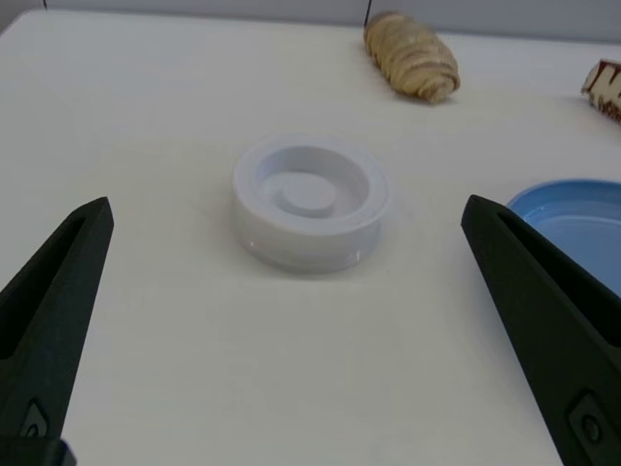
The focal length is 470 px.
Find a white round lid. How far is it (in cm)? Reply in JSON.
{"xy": [307, 179], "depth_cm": 33.3}
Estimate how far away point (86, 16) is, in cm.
56.8
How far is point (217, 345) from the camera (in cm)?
25.2
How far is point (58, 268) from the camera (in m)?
0.09
